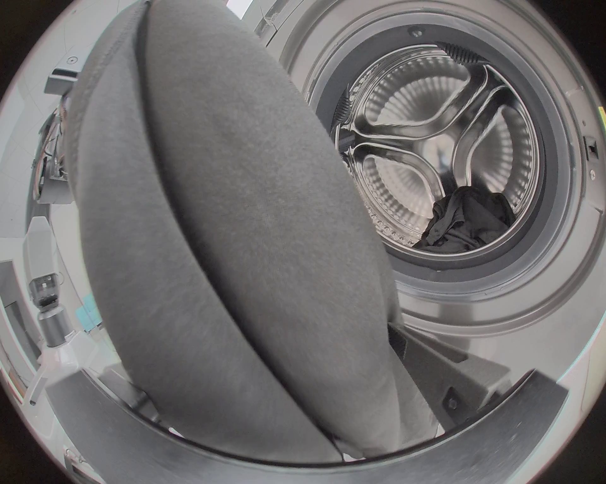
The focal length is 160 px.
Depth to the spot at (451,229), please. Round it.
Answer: 23 cm
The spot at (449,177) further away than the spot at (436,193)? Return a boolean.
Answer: false
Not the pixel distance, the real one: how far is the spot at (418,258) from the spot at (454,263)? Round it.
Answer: 6 cm
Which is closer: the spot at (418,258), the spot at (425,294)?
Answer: the spot at (425,294)
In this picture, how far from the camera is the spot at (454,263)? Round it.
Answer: 18 cm
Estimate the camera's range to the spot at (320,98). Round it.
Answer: 16 cm
